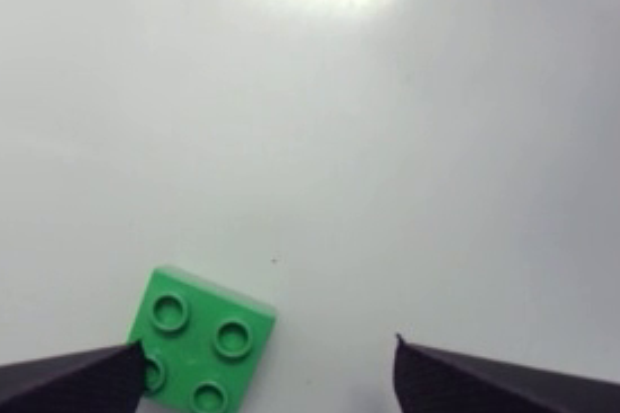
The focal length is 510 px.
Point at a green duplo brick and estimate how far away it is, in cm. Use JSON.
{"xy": [204, 344], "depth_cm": 12.0}
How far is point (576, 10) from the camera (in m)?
0.142
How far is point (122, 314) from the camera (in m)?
0.138
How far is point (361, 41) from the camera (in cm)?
14.1
